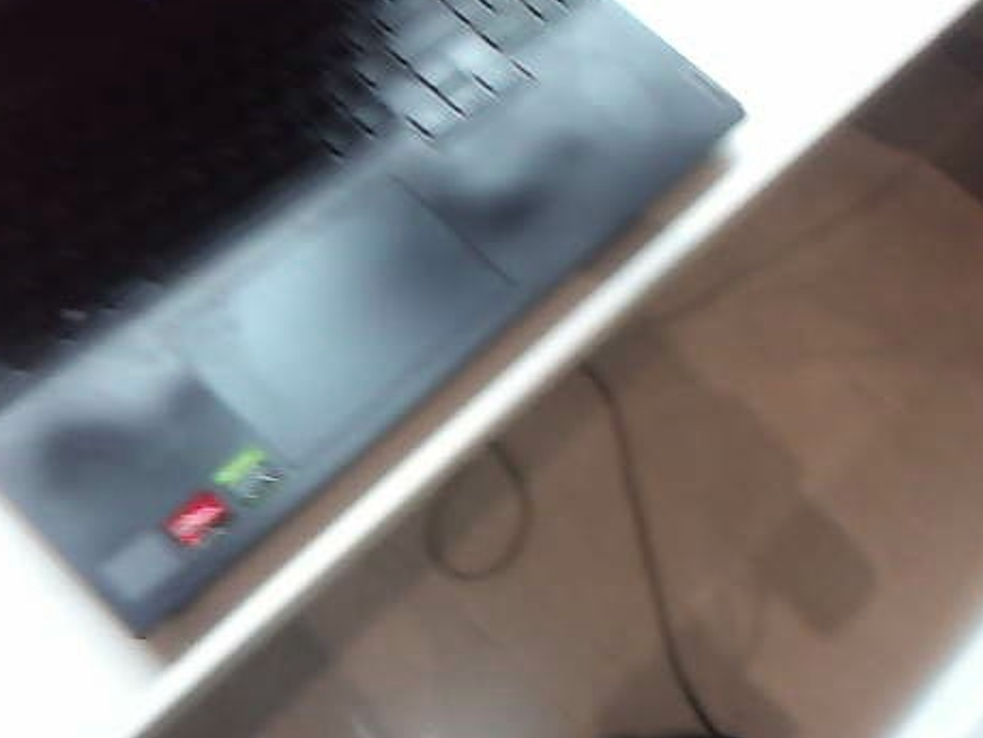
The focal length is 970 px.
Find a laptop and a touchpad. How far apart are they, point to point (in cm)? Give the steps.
Laptop: at (211, 161), depth ≈ 41.1 cm
Touchpad: at (335, 337), depth ≈ 38.7 cm
Gap in the image plane ≈ 9.5 cm
Depth gap = 41.1 − 38.7 = 2.4 cm
Distance = √(gap in the image plane² + depth gap²) = √(9.5² + 2.4²) = 9.8 cm
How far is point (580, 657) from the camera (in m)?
1.11
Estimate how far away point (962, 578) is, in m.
1.23
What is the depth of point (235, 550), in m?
0.34
